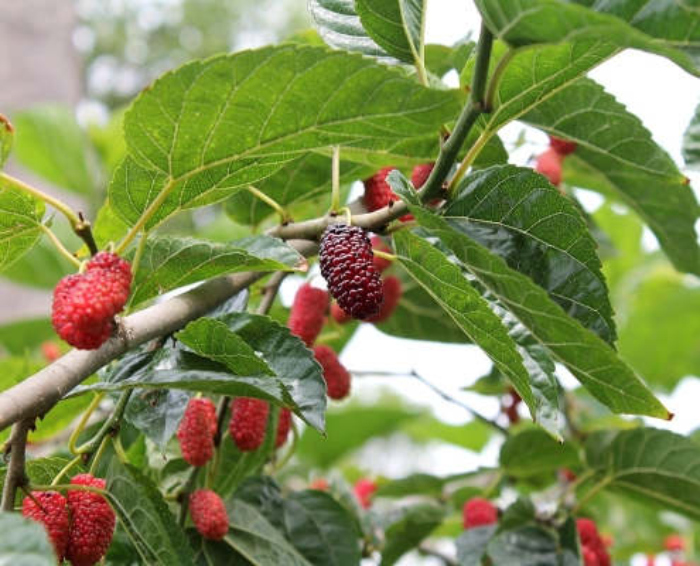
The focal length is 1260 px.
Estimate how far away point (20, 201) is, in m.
0.338
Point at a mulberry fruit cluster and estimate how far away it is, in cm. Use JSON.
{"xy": [91, 300], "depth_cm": 30.5}
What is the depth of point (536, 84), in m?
0.346
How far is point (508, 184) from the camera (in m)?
0.351
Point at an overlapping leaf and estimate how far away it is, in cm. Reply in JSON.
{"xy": [262, 123], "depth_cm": 32.1}
